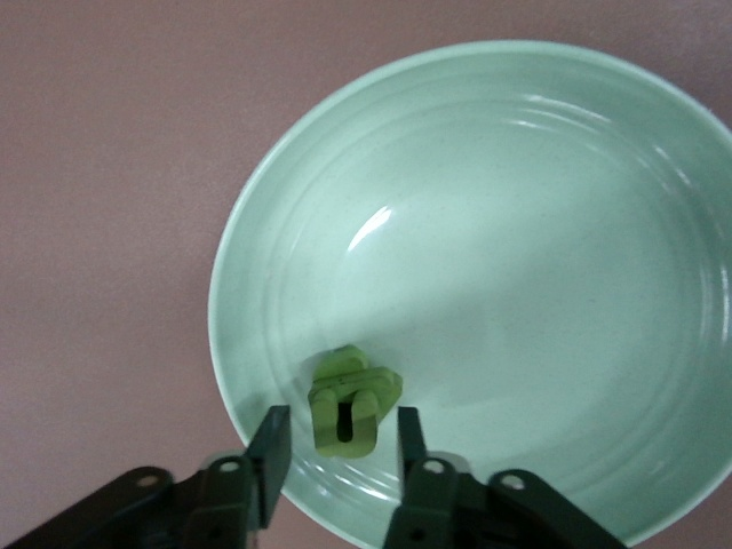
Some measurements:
Operator: Based on this photo, what's the distance between pixel [419, 375] and the pale green bowl located at [572, 229], in meters?
Robot: 0.083
Operator: Please compute the straight-line distance between pixel [416, 93] and pixel [450, 413]. In meters, please.
Robot: 0.127
Operator: The pale green bowl located at [572, 229] is how far from the camera, in meters?
Robot: 0.164
Operator: How much distance separates the camera from pixel [419, 375], in meters?
Robot: 0.186
Operator: So is pixel [450, 413] further from the camera than 0.078 metres, would you say? Write 1 for yes and 0 for no.
Robot: 1
Operator: From this vantage point, how far off is pixel [170, 206], in meters?
Robot: 0.181
Operator: Could you figure out which of pixel [259, 476] and pixel [198, 65] is farther away?
Robot: pixel [198, 65]
